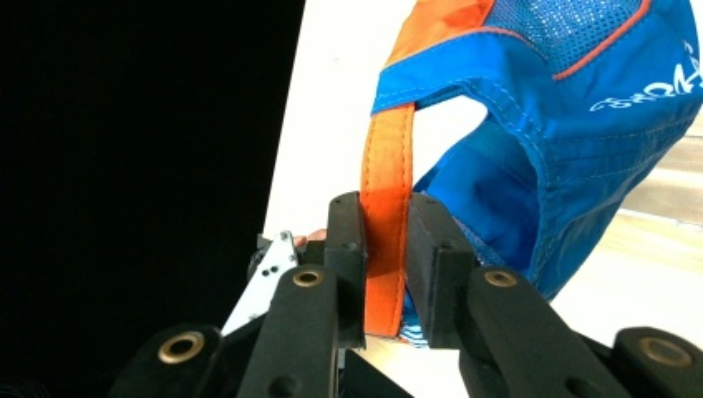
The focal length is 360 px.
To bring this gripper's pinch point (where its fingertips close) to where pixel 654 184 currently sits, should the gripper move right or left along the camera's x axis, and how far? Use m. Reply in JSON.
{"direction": "right", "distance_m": 0.214}

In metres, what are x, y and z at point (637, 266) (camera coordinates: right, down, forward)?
(0.215, 0.051, 0.268)

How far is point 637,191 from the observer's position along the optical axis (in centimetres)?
26.9

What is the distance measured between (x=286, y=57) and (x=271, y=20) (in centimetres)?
10.3

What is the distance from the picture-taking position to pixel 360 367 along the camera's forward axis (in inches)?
21.23

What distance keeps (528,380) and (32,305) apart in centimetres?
126.2

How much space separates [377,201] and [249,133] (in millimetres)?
1041

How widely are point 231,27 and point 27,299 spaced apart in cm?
87.7

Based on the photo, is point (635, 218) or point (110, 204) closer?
point (635, 218)

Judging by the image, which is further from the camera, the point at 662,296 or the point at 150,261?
the point at 150,261

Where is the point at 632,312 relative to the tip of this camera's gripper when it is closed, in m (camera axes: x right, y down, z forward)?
(0.203, 0.079, 0.156)

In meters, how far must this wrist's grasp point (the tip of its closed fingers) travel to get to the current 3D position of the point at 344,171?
0.40

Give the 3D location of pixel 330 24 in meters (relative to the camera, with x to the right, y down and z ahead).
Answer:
(-0.030, -0.265, 0.546)

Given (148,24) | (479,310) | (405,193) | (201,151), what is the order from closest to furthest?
(479,310), (405,193), (148,24), (201,151)

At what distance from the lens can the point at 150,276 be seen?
1.09 m

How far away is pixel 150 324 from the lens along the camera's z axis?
1.17 m

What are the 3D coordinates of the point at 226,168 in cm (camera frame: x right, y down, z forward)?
(-37.6, -9.2, 108.7)

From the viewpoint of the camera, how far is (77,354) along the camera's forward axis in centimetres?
106.7

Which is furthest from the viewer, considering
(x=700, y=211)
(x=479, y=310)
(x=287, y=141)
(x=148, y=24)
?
(x=148, y=24)

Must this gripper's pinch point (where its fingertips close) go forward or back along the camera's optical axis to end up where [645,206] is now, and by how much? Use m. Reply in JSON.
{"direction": "forward", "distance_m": 0.153}

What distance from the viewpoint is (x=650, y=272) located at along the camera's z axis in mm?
262

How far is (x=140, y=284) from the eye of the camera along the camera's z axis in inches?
42.78

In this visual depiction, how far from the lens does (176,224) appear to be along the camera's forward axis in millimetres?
1073

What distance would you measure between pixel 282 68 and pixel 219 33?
0.642 ft

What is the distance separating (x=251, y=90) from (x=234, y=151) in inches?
7.38

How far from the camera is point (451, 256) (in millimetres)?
73

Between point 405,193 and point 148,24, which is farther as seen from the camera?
point 148,24
